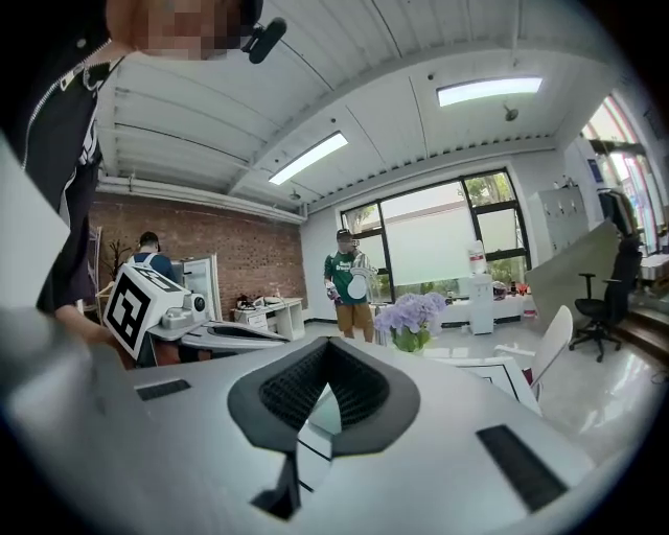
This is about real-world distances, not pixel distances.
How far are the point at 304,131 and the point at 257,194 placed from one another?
5.511 ft

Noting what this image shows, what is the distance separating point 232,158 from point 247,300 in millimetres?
2229

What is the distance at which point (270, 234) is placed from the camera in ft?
10.336

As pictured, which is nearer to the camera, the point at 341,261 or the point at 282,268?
the point at 341,261

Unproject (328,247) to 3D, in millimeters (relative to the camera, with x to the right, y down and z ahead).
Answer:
(-109, -369, 3402)

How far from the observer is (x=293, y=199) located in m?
2.542

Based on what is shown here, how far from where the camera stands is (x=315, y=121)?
142.9cm

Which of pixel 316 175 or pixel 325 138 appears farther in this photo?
pixel 316 175

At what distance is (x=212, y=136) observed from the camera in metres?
1.287

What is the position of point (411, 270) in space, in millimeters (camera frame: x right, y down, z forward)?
(1421, 110, 2731)

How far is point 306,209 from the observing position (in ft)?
11.723

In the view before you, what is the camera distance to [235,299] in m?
2.411

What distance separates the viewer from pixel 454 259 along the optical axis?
2.322 metres

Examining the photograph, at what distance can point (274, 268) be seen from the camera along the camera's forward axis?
315.2cm

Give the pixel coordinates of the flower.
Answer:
(409, 312)

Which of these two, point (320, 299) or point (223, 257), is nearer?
point (223, 257)

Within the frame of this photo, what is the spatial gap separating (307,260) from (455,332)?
3.226 meters

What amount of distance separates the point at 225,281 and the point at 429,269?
3.496 meters
